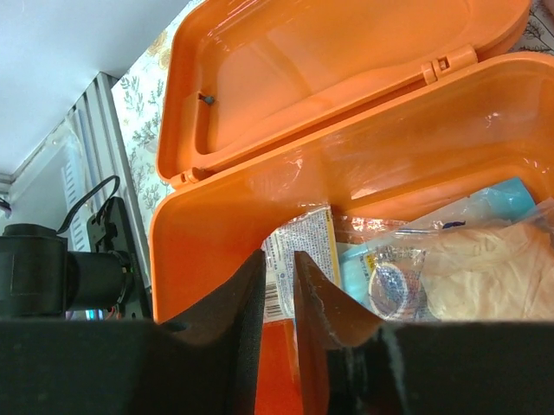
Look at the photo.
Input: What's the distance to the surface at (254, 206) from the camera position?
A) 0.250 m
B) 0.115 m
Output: A
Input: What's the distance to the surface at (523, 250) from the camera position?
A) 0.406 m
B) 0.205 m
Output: B
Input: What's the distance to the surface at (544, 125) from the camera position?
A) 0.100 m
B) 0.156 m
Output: B
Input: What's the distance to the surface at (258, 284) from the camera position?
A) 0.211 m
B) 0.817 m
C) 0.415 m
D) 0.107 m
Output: D
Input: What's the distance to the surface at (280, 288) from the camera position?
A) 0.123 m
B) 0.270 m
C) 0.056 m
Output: B
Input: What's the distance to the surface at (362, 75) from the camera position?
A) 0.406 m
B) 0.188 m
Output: B
